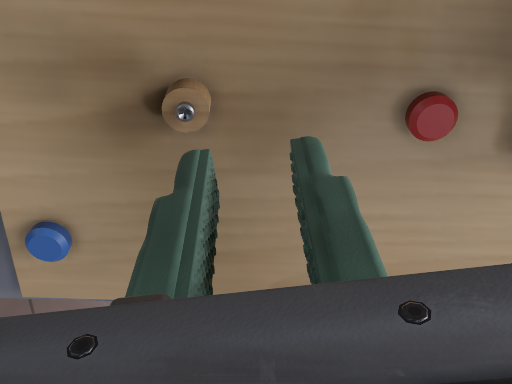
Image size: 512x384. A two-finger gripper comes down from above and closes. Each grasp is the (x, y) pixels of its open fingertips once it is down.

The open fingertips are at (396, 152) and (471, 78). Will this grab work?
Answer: Yes

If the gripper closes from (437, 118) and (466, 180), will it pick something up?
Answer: No

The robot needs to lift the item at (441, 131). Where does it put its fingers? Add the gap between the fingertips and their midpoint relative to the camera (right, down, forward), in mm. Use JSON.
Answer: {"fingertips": [[392, 145], [468, 81]], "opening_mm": 46, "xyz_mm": [87, -39, 235]}

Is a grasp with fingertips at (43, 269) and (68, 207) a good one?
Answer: Yes

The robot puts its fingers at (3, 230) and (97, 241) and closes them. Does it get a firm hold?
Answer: Yes

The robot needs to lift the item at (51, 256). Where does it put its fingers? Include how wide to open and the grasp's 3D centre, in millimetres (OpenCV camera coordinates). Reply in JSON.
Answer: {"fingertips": [[11, 218], [89, 255]], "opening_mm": 46, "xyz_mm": [-116, 26, 267]}

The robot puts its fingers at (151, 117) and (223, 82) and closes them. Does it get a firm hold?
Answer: Yes

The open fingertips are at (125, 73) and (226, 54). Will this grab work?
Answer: No

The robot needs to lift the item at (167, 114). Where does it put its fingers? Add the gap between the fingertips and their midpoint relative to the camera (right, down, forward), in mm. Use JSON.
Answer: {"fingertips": [[142, 89], [232, 116]], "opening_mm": 45, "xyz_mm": [-33, -43, 227]}

